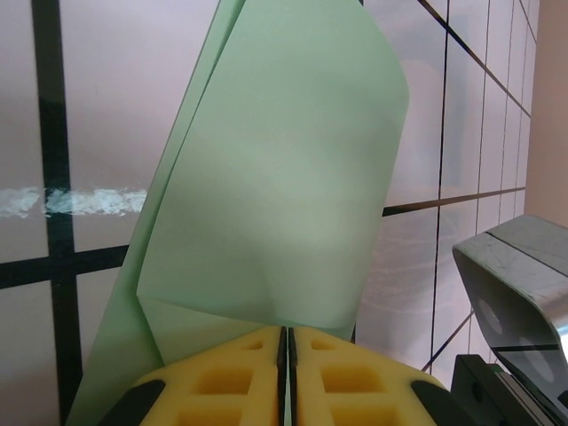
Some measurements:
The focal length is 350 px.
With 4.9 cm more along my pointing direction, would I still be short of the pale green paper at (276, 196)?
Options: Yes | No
No
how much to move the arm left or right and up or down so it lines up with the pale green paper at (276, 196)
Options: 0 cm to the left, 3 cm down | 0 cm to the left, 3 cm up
0 cm to the left, 3 cm up
